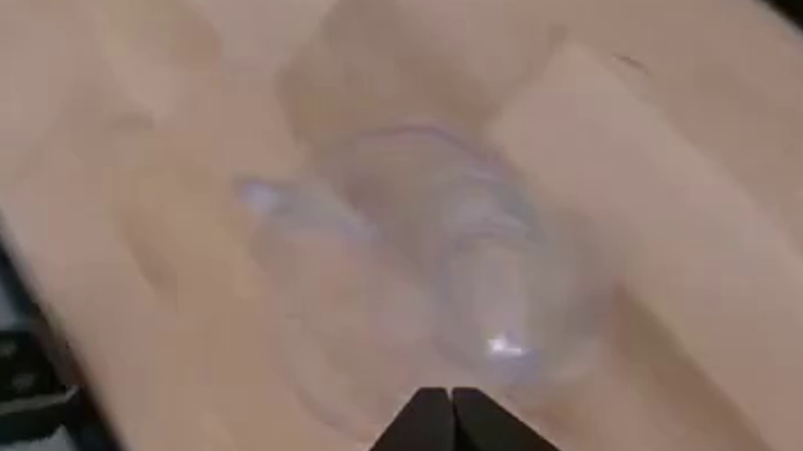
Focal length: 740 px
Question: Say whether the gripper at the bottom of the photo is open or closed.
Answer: closed, or nearly so

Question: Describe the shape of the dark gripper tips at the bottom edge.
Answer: They taper upward to blunt ends, together forming a wedge split by a thin line.

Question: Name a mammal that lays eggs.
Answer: The platypus is a mammal that lays eggs.

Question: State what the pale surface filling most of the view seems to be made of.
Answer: light wood

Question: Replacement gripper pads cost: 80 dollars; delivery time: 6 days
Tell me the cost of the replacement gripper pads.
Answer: The replacement gripper pads cost 80 dollars.

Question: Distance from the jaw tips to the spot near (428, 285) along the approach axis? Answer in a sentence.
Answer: That'd be 138 millimetres.

